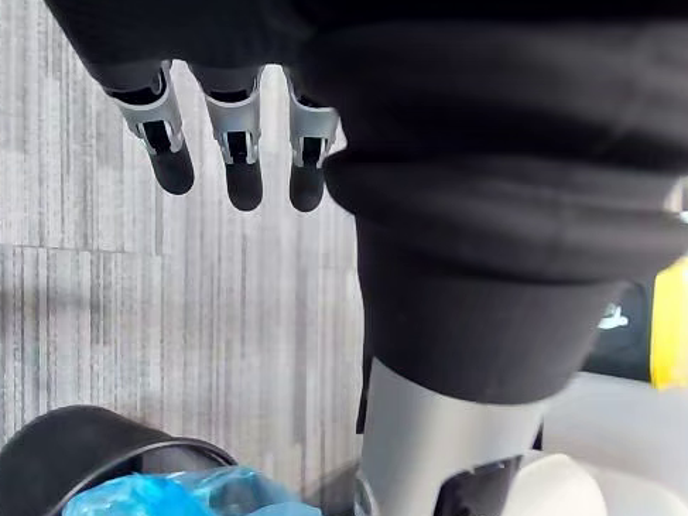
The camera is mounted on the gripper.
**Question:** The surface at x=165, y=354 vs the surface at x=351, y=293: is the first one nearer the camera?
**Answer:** Yep

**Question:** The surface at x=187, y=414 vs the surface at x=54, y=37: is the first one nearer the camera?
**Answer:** Nope

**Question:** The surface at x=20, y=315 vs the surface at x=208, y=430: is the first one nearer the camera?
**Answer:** Yep

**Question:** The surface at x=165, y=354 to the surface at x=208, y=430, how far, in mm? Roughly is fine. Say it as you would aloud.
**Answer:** One hundred forty millimetres

